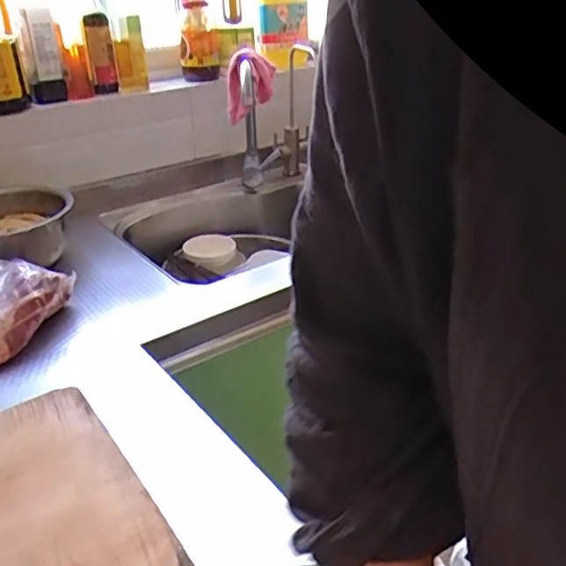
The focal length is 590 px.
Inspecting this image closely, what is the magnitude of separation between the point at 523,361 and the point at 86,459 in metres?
0.478

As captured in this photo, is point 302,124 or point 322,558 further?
point 302,124

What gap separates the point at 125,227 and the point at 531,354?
1.117m

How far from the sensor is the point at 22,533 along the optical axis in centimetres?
49.2

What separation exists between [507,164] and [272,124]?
4.127 feet

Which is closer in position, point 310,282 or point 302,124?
point 310,282

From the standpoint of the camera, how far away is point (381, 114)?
0.226 m

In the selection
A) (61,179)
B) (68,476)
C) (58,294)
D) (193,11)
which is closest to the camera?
(68,476)

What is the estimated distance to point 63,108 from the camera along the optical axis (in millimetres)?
1219

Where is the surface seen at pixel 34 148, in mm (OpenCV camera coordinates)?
(-495, -269, 1168)

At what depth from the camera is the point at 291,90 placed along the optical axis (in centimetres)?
138.8

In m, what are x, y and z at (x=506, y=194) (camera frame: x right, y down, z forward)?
(0.076, -0.030, 0.198)

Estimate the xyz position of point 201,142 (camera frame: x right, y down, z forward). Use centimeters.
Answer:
(-19.3, -33.3, 139.3)

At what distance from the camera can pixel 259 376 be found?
0.979 m

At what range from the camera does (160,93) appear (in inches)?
52.91

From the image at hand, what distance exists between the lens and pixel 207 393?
942mm

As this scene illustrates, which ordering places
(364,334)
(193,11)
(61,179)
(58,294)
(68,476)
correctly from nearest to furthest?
(364,334)
(68,476)
(58,294)
(61,179)
(193,11)

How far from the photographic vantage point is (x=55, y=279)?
83.7 centimetres

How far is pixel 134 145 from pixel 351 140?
3.806 feet

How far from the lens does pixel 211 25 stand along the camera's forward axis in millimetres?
1354

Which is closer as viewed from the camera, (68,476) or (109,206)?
(68,476)

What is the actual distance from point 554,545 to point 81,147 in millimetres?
1215

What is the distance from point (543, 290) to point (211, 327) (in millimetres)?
701
